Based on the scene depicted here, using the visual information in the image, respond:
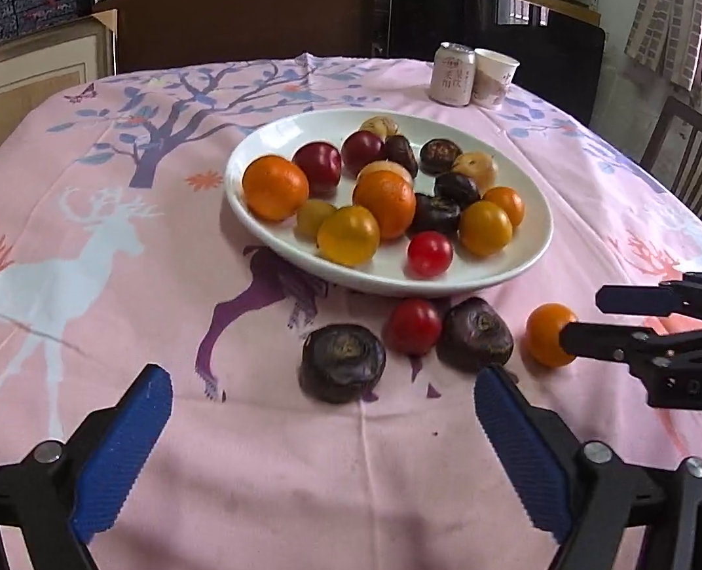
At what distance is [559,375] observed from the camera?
21.8cm

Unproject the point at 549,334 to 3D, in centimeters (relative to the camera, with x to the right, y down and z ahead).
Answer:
(11.3, 2.9, 21.0)

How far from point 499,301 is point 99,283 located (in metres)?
0.265

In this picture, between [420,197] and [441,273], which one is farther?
[420,197]

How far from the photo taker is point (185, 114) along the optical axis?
0.430m

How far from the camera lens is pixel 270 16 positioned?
1.025 meters

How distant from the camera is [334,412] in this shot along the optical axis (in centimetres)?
19.1

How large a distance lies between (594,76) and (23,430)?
6.282 feet

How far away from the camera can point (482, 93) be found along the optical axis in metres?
0.552

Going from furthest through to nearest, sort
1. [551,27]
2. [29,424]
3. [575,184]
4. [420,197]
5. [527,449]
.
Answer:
[551,27], [575,184], [420,197], [29,424], [527,449]

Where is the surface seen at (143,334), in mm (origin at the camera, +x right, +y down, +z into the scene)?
(-117, 30, 206)

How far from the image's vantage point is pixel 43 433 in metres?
0.145

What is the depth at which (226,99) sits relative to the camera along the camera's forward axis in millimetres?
493

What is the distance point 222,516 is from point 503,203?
0.271m

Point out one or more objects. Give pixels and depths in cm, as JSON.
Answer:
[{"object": "loose orange", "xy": [548, 334], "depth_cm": 21.0}, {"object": "dark purple fruit", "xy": [343, 354], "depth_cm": 19.4}, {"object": "paper cup", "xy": [496, 77], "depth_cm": 52.5}, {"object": "drink can", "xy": [453, 74], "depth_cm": 52.0}, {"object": "pink tablecloth", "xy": [80, 302], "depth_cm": 21.1}, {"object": "white plate", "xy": [535, 249], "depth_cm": 25.8}]

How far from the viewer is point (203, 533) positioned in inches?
5.35

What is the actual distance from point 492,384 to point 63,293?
9.80 inches

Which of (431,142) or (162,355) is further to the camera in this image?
(431,142)
